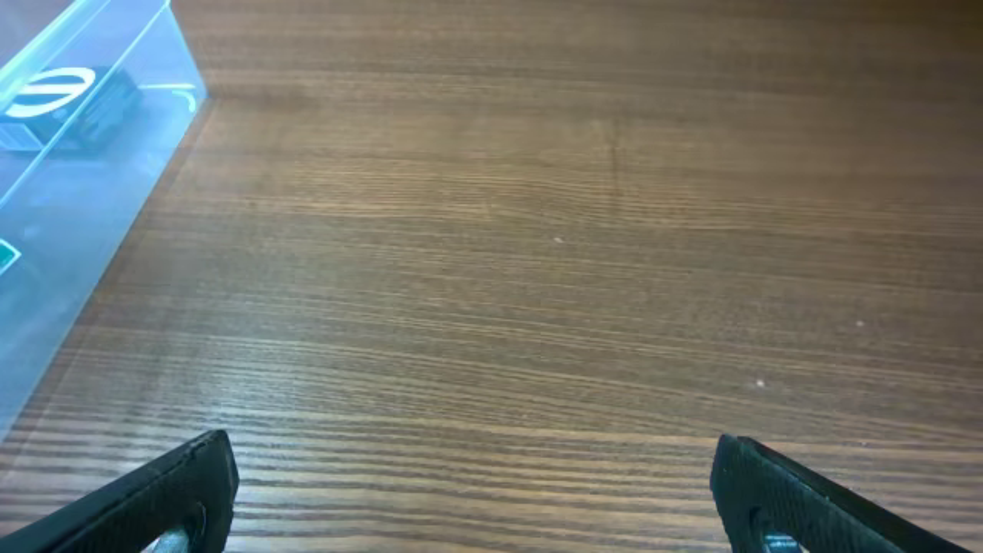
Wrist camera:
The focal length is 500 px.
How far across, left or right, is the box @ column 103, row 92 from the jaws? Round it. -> Left: 0.20 m
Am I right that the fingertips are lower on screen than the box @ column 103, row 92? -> Yes
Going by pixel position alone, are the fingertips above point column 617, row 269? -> No
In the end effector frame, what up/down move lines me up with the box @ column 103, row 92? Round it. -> Up: 0.05 m
